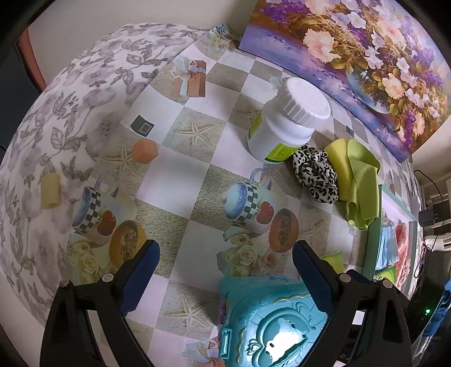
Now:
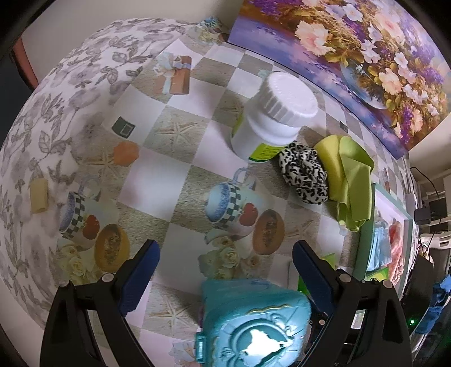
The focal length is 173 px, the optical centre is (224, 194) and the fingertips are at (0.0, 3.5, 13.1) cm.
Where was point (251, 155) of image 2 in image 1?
[267, 156]
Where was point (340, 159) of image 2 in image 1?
[349, 161]
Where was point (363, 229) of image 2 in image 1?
[370, 229]
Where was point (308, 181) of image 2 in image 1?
[321, 181]
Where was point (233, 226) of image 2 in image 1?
[250, 224]
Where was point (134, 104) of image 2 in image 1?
[152, 104]
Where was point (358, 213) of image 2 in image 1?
[367, 212]
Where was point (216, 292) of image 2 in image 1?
[238, 285]
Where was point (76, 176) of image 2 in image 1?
[93, 171]
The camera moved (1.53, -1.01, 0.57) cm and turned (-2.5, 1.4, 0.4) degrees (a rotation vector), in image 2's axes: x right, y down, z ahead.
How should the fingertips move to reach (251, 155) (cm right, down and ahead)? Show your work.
In image 1: (267, 156)
Lens distortion: too large to triangulate
Estimated depth ≈ 18.1 cm
Right of the camera = (x - centre x) · depth / focal length = (251 - 224) · 18.1 / 173 = 2.8 cm
Down from the camera = (y - centre y) · depth / focal length = (155 - 194) · 18.1 / 173 = -4.1 cm
From the fingertips = (right, down, depth) - fingertips = (2.8, -4.1, 18.1) - (0.0, 3.5, 13.1) = (2.8, -7.6, 5.0) cm
Between the fingers? no
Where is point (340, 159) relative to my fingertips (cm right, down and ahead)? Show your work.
In image 1: (349, 161)
Lens distortion: too large to triangulate
Estimated depth ≈ 20.7 cm
Right of the camera ≈ 16.8 cm
Down from the camera ≈ -5.0 cm
From the fingertips = (right, down, depth) - fingertips = (16.8, -5.0, 20.7) - (0.0, 3.5, 13.1) = (16.8, -8.5, 7.6) cm
Between the fingers? no
